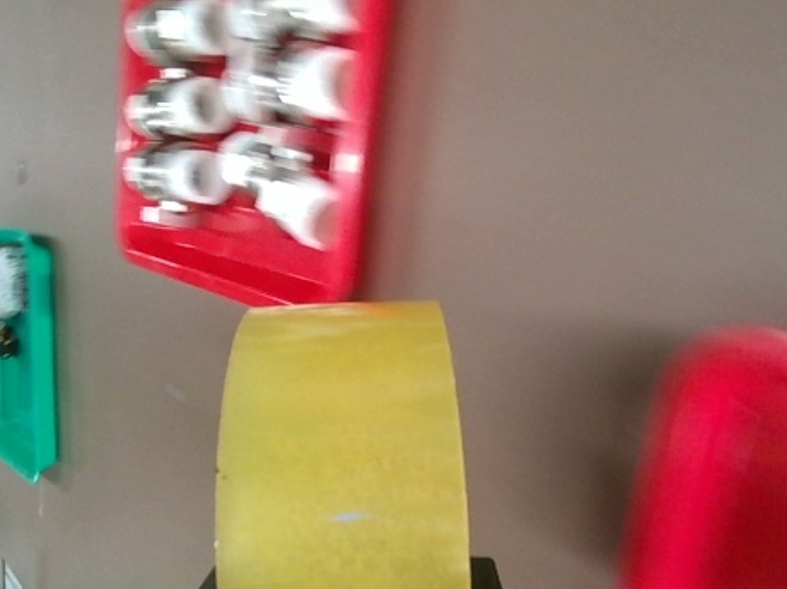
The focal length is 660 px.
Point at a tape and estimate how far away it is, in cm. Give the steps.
Position in the image: (342, 535)
Opposite edges: (218, 526), (465, 514)
Size in the image = √((465 − 218)² + (526 − 514)²) = 247 px
Actual size ≈ 4.7 cm
Depth = focal length × actual size ÷ size in the image = 660 × 4.7 ÷ 247 = 12.6 cm
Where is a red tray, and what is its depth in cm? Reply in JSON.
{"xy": [786, 554], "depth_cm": 27.2}
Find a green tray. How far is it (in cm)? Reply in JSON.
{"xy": [16, 386], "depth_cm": 95.6}
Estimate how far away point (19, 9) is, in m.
0.848
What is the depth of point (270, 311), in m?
0.158
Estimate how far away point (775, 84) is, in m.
0.264
